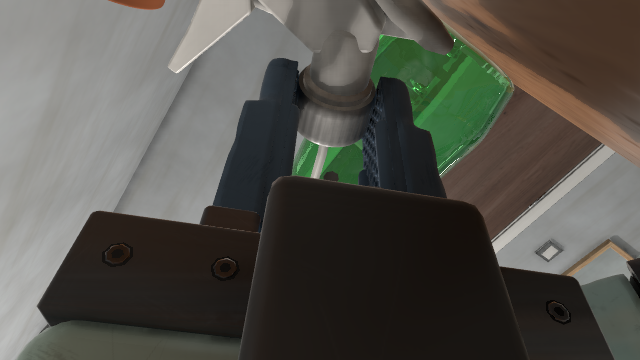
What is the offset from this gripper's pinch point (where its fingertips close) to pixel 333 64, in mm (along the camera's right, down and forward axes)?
(-1, -5, -29)

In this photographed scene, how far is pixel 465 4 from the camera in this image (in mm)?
80

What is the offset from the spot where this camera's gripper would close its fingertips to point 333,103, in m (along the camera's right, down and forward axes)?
(0.000, 0.005, -0.020)

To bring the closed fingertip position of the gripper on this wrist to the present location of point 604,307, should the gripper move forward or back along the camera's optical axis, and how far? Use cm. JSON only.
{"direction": "forward", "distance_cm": 21.9}

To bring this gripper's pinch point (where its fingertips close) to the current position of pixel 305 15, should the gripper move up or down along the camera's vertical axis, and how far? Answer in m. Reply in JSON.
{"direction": "up", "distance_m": 0.018}

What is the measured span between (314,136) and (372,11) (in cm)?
4.8

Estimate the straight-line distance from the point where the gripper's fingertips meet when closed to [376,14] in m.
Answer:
0.045

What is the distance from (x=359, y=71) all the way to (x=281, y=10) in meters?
0.030

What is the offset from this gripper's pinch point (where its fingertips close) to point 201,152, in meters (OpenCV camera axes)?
(-0.500, -0.084, 1.533)

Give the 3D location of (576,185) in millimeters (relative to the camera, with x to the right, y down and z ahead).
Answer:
(1030, 22, 1623)

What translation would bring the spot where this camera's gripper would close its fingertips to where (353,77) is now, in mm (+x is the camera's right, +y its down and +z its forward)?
(6, -2, -26)

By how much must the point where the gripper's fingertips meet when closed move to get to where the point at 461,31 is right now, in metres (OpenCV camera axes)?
(0.050, -0.027, 0.001)

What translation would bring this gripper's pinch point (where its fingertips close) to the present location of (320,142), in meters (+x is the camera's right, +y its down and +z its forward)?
(-0.005, 0.017, -0.009)

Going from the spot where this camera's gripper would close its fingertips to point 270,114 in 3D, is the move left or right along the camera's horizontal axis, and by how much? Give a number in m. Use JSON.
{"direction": "left", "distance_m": 0.019}

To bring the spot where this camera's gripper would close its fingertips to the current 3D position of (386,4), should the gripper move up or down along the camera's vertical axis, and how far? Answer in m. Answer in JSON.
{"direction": "up", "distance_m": 0.018}

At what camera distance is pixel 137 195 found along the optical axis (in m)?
1.808

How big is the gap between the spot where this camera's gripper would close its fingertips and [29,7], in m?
0.565

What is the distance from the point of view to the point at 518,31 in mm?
64

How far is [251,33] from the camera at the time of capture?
145.9cm
